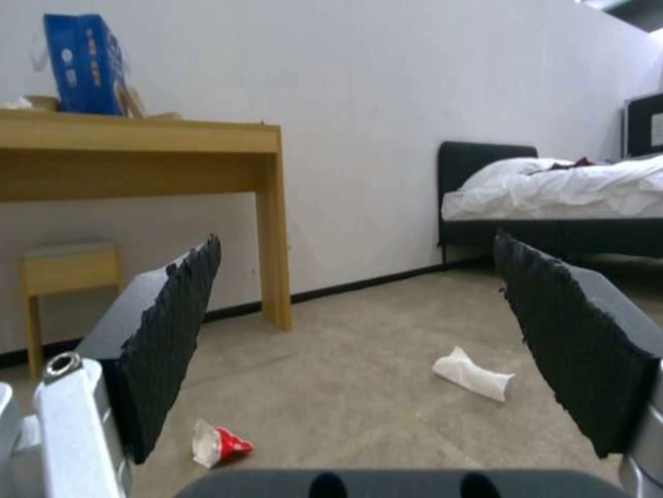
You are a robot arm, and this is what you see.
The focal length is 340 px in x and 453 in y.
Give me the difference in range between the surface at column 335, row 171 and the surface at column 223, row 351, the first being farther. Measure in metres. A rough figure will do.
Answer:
0.8 m.
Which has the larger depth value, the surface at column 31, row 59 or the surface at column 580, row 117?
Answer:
The surface at column 580, row 117.
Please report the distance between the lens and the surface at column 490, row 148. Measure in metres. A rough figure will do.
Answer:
3.1 m.
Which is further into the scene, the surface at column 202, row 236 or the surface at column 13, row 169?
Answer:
The surface at column 202, row 236.
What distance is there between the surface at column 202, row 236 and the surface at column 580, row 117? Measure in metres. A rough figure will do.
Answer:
4.3 m.
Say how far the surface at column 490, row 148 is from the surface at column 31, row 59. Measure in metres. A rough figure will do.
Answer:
3.3 m.
